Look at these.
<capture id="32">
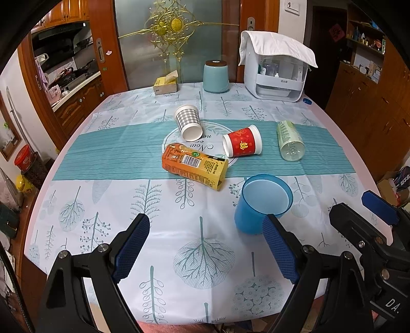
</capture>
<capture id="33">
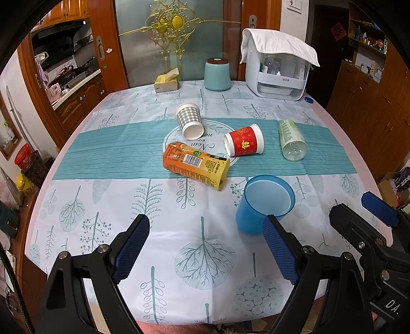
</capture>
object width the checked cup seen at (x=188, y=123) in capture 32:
60 millimeters
